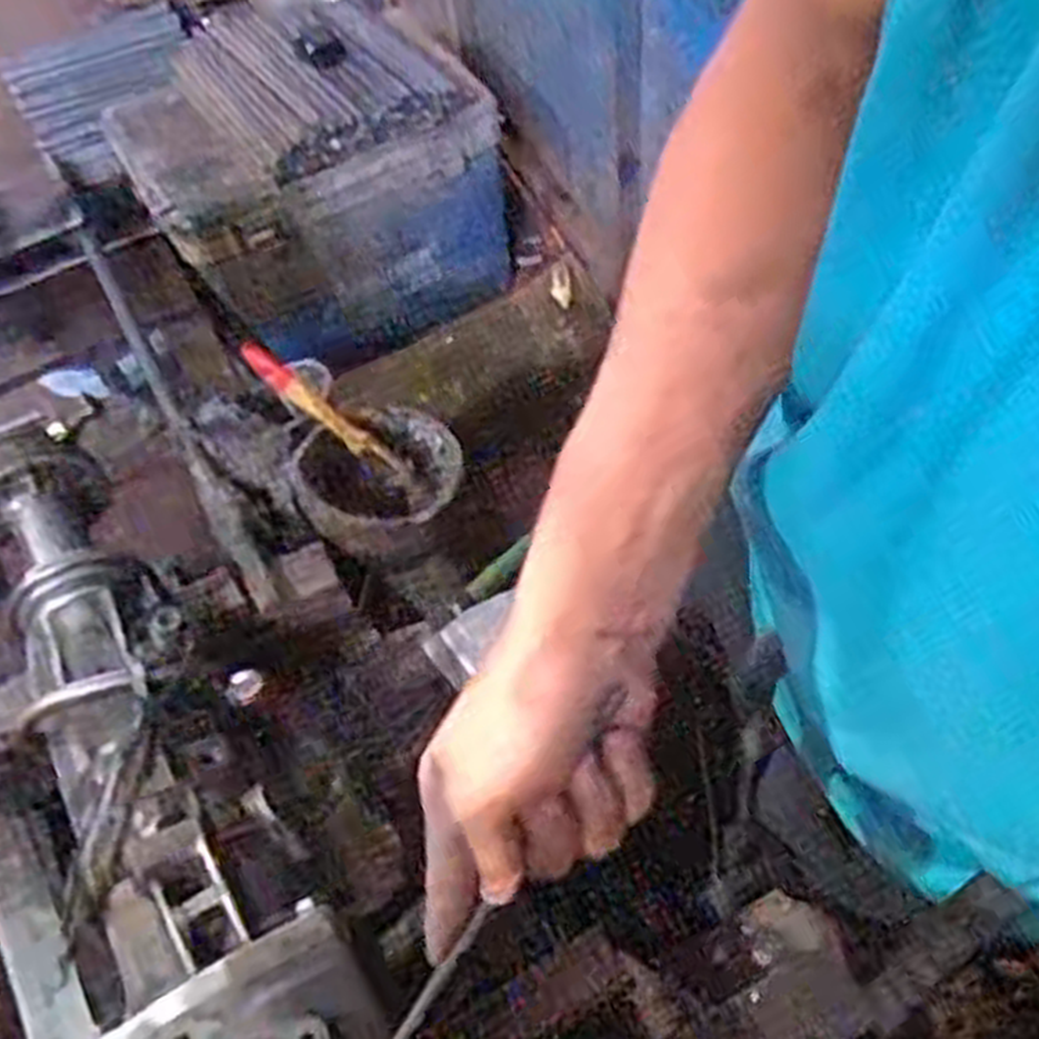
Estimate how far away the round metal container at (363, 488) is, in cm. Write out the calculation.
Opposite edges: (289, 472), (466, 472)
Physical size across the view ≈ 13.9 cm
Apparent size = 466 - 289 = 177 px
Focal length ≈ 1060 px
Depth = focal length · physical size / apparent size = 1060 · 13.9 / 177 = 83.2 cm
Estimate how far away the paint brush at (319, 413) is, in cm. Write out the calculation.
Opposite edges: (242, 342), (408, 477)
Physical size across the view ≈ 16.3 cm
Apparent size = √((408 - 242)² + (477 - 342)²) = 214 px
Depth = focal length · physical size / apparent size = 1060 · 16.3 / 214 = 80.7 cm
